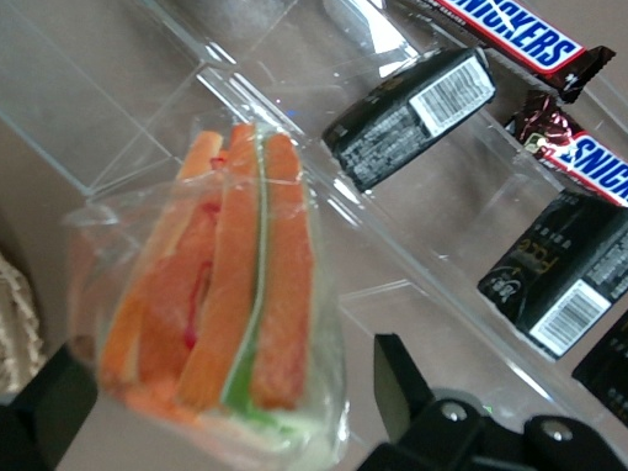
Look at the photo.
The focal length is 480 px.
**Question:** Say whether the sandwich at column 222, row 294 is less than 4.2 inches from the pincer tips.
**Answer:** Yep.

